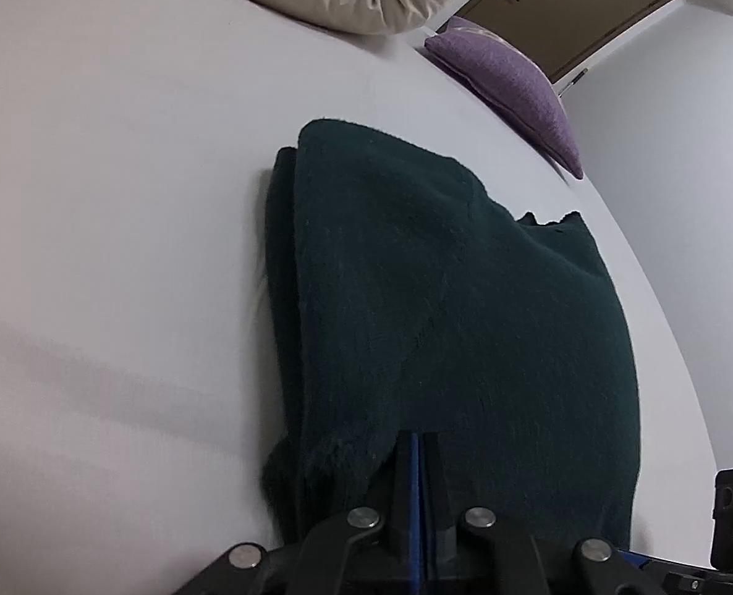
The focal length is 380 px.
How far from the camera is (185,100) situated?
7.03 inches

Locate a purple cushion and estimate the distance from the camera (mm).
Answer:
[512, 83], 627 mm

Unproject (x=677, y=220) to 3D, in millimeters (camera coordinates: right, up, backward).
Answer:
(1471, 428, -1337)

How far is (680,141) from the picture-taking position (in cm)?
139.3

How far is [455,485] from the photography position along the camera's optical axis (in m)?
0.087

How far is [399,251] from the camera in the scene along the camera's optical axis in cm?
15.6

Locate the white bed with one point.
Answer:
[73,225]

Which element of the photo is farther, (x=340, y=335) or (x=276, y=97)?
(x=276, y=97)

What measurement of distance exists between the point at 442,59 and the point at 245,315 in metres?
0.706

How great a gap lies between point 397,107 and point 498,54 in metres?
0.480

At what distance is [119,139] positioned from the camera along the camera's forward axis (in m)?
0.140

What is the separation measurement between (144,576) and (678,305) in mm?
1836

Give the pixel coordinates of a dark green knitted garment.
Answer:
[443,312]

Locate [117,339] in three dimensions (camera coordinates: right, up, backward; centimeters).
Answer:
(-8.2, -1.1, -10.3)

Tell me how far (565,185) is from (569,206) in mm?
122

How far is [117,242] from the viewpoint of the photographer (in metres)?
0.119

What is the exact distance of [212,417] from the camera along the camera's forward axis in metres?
0.109

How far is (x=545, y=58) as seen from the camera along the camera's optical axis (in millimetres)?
2188

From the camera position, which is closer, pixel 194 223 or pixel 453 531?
pixel 453 531
